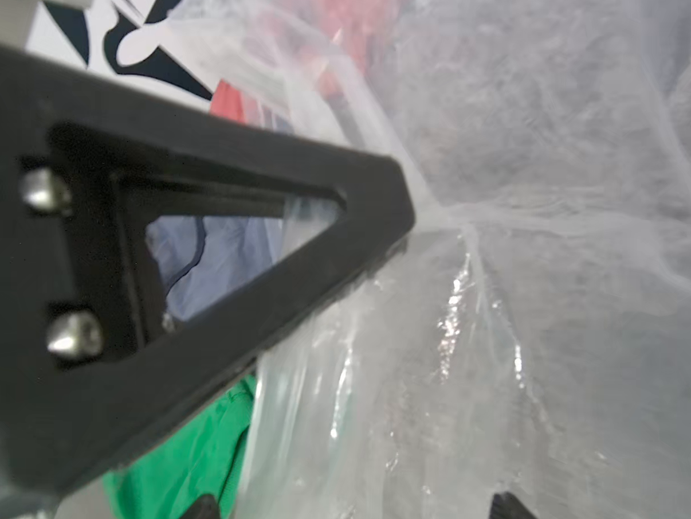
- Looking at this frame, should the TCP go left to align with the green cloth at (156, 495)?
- Yes
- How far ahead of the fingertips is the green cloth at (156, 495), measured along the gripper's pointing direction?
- 17.2 cm
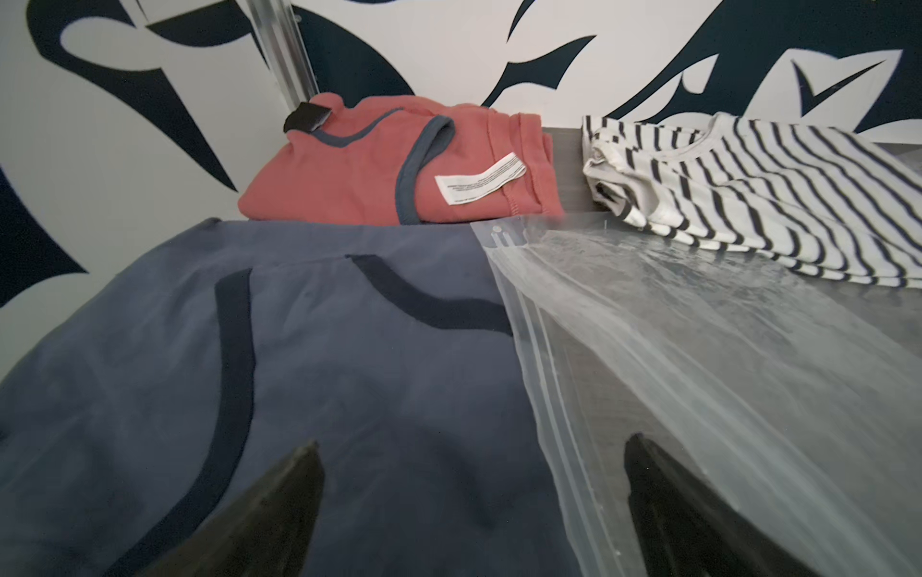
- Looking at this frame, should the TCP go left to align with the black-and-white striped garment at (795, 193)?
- No
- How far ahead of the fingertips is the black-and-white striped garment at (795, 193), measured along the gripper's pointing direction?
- 21.3 cm
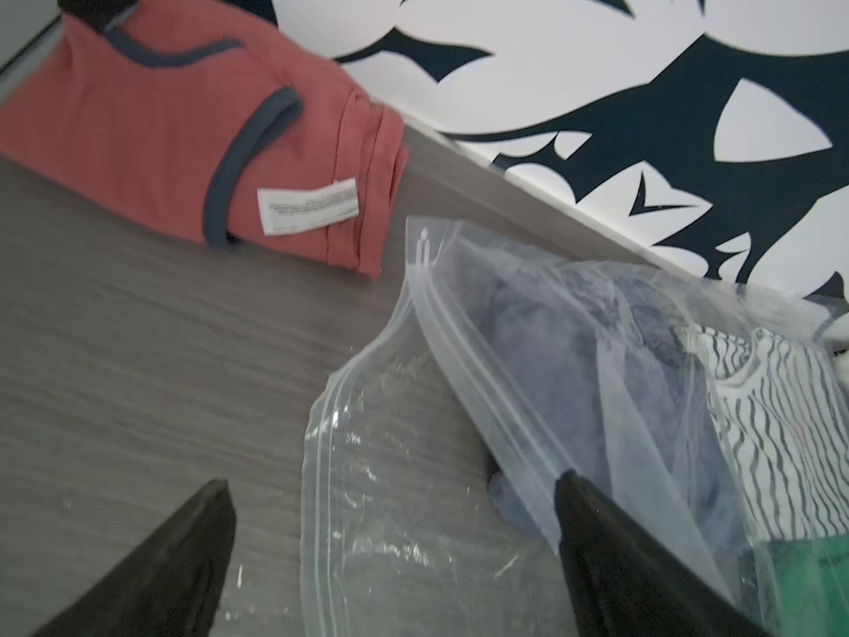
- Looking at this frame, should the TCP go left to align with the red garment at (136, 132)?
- Yes
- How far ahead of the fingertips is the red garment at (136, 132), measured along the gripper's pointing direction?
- 21.0 cm
